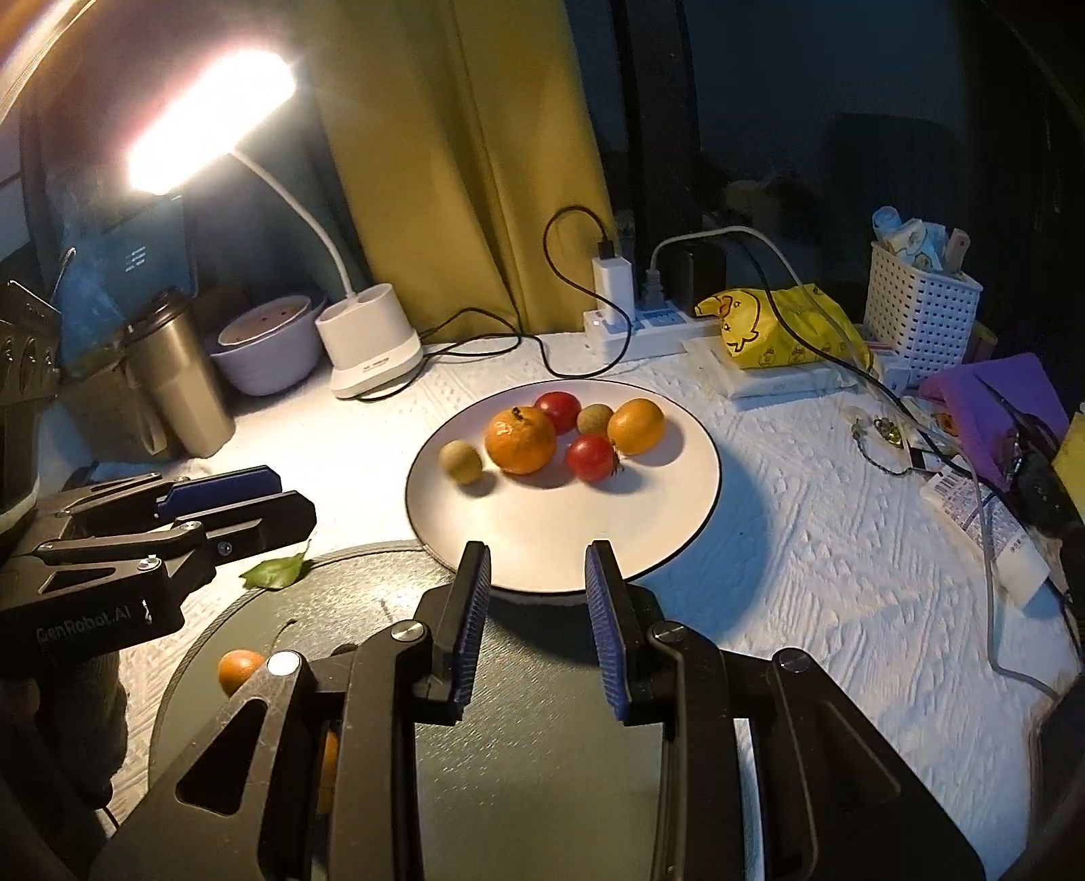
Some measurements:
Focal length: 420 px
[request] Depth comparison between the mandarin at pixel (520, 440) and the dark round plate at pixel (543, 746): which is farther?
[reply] the mandarin
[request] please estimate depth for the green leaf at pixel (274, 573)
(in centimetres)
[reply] 22.2 centimetres
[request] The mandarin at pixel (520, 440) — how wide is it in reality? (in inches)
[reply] 1.7 inches
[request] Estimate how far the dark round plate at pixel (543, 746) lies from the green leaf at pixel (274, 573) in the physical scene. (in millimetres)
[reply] 195 millimetres
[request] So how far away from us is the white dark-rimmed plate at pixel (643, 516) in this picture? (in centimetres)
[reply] 22.4 centimetres
